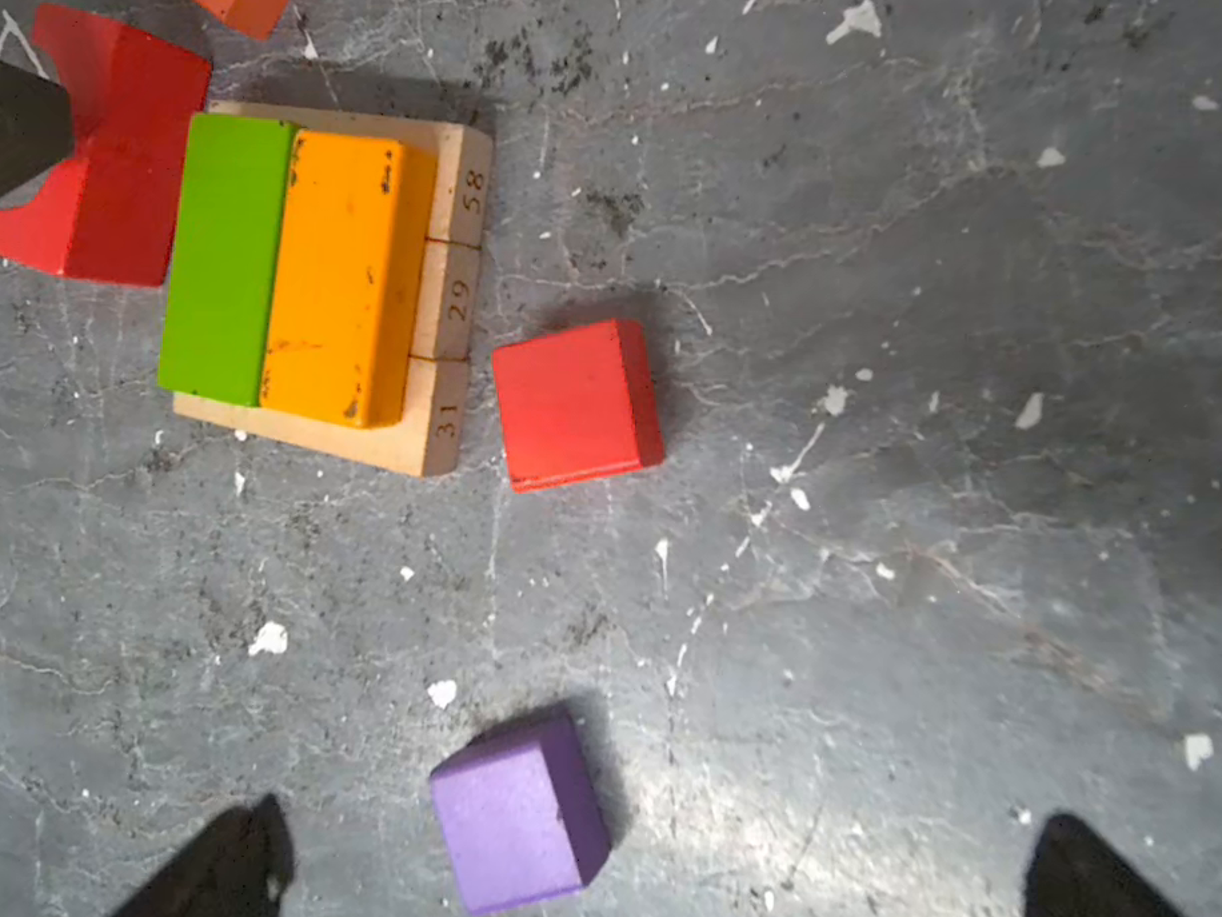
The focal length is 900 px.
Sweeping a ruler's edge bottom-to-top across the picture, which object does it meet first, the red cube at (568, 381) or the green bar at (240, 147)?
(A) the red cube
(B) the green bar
A
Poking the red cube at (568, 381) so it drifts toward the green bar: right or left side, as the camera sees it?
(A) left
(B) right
B
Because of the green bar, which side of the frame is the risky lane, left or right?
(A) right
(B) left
B
